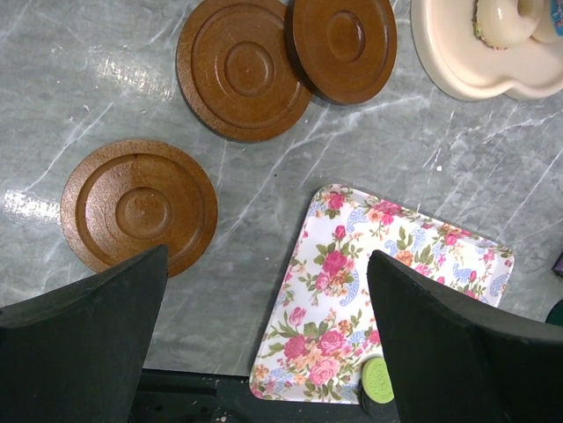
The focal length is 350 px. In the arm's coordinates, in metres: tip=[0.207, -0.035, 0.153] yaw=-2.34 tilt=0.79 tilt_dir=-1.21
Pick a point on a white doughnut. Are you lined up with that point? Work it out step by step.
White doughnut: pixel (508, 22)
Where the gripper would land if lowered straight down: (206, 206)
Error right in the picture ~ 0.283 m
Error up in the picture ~ 0.165 m
Picture right, in the arm's axes = (cos(yaw), sin(yaw)) = (cos(-2.34), sin(-2.34)) = (-0.696, -0.718)
Picture up, in the arm's axes = (-sin(yaw), cos(yaw)) = (0.718, -0.696)
Move = error right * picture right + error up * picture up = 0.283 * (-0.696, -0.718) + 0.165 * (0.718, -0.696) = (-0.078, -0.318) m
New position = tip + move = (0.207, -0.035) + (-0.078, -0.318) = (0.129, -0.353) m
Length of the move = sqrt((-0.078)**2 + (-0.318)**2) = 0.327 m
Lined up (within 0.02 m)? 0.327 >= 0.02, so no
